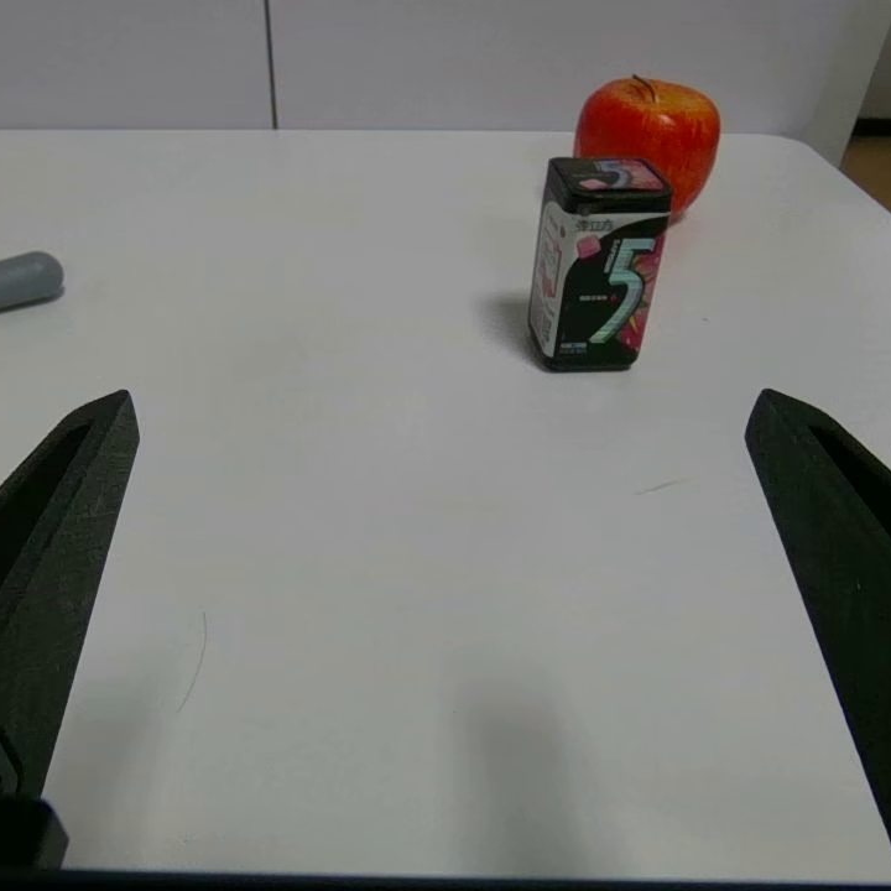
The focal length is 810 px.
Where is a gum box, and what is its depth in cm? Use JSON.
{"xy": [603, 262], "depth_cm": 31.9}
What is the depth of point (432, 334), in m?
0.385
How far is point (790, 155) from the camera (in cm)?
59.1
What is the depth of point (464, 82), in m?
0.615
